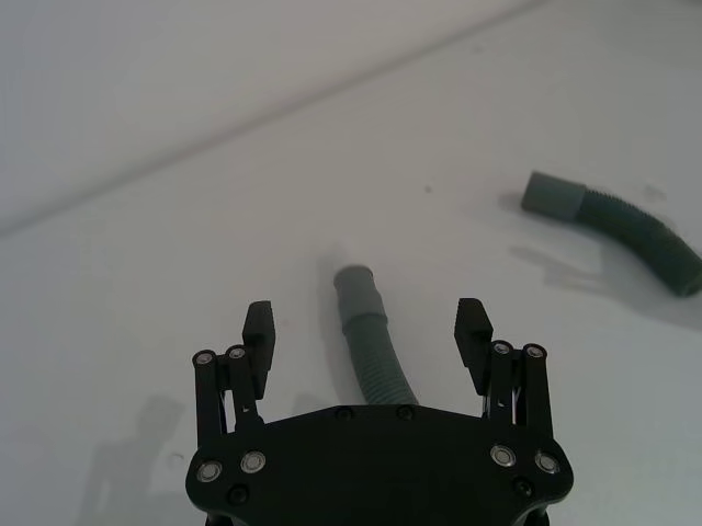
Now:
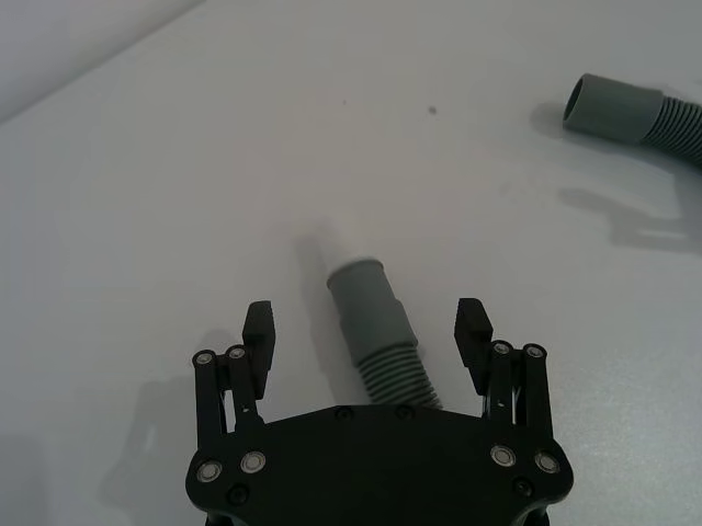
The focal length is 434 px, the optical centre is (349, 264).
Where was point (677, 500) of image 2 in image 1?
hidden
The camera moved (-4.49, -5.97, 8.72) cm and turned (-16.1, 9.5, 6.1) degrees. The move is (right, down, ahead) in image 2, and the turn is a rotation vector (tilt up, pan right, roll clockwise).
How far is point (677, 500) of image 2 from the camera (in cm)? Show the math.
Same point in image 1: hidden, so can't triangulate
Estimated depth ≈ 15.2 cm
